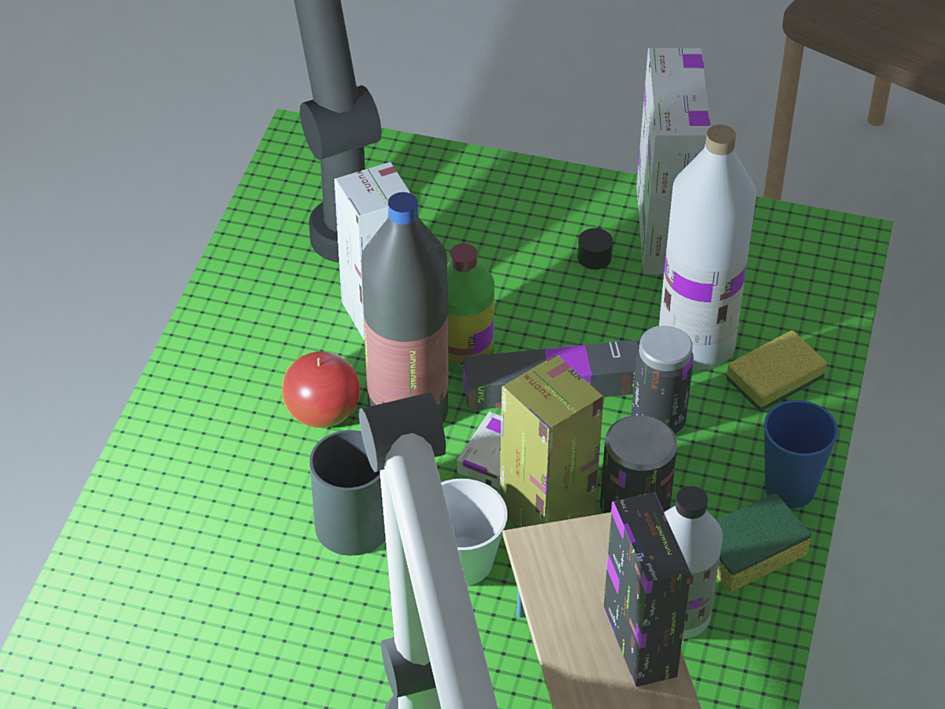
Given 21 ft, is the point at [384, 147] nearer the camera than that? Return a boolean. -> true
I'd like the distance from the camera to the sponge at [759, 541]. -> 7.1 ft
Please identify which of the jar at [663, 376] and the point at [674, 609] is nearest the camera. -> the point at [674, 609]
Say which is more distant from the camera: the point at [532, 59] or the cup at [797, 450]. -> the point at [532, 59]
How much distance lies between the bottle at [405, 308] and the jar at [663, 376], point to point? -> 0.9 ft
